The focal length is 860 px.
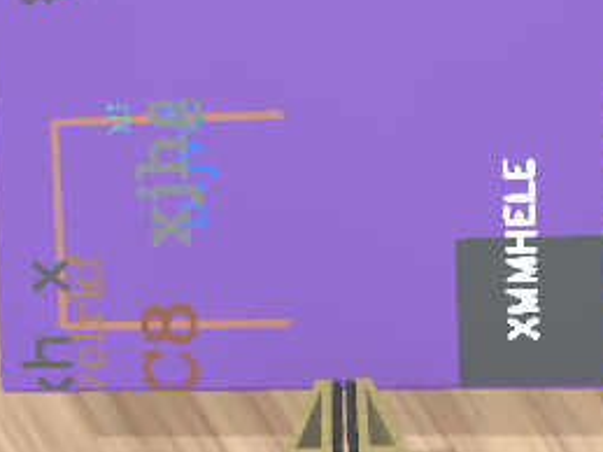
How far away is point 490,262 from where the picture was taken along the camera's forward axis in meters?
0.149

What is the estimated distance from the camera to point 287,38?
148mm

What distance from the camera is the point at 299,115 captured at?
150mm

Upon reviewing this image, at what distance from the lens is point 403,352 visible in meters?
0.153

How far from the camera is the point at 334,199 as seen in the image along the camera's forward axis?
15.1cm

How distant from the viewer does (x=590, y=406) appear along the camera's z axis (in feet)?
0.559

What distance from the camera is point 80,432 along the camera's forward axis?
0.185 metres

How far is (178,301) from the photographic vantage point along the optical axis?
15.7cm
